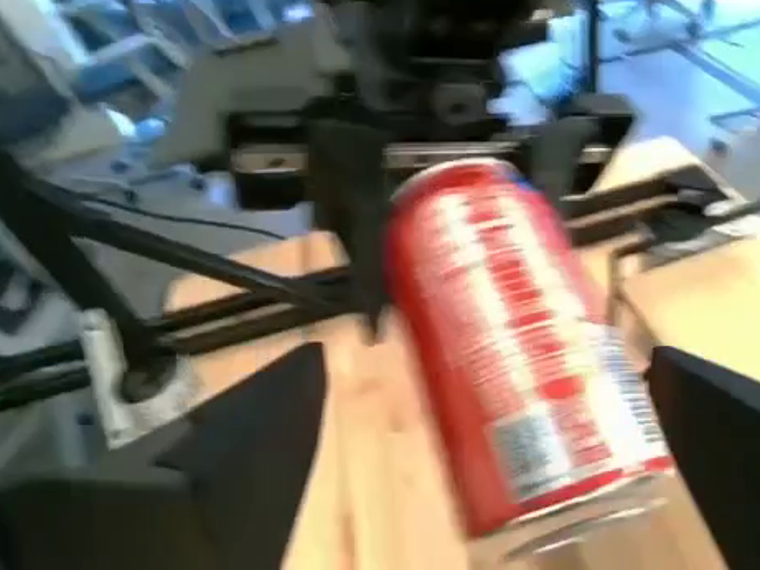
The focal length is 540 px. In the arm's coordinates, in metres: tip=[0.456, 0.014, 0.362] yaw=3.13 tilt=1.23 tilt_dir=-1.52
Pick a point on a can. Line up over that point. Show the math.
Can: pixel (515, 364)
Going straight down, the gripper lands at: (522, 468)
Offset right in the picture ≈ 0.002 m
Offset up in the picture ≈ 0.026 m
Picture right, in the arm's axes = (cos(yaw), sin(yaw)) = (cos(3.13), sin(3.13)) = (-1.000, 0.012)
Picture up, in the arm's axes = (-sin(yaw), cos(yaw)) = (-0.012, -1.000)
Move = offset right × picture right + offset up × picture up = 0.002 × (-1.000, 0.012) + 0.026 × (-0.012, -1.000) = (-0.002, -0.026) m
Target = tip + move = (0.456, 0.014) + (-0.002, -0.026) = (0.454, -0.012) m
Length of the move = √((-0.002)² + (-0.026)²) = 0.026 m
Lined up already (within 0.02 m)? 0.026 ≥ 0.02, so no
